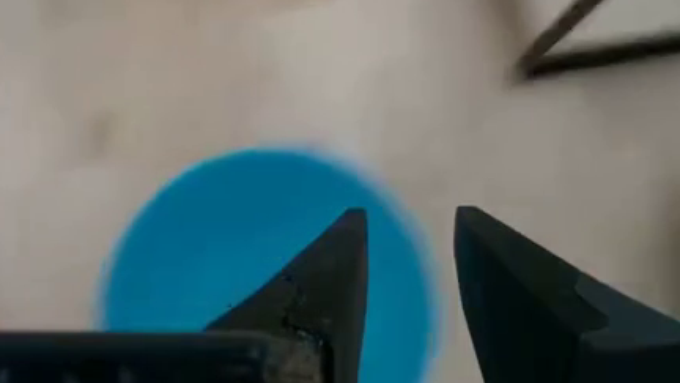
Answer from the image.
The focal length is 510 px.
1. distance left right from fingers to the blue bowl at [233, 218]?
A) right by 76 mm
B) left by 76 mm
B
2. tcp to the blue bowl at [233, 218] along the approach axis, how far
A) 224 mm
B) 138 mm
B
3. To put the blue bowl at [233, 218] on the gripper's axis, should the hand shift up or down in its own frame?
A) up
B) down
B
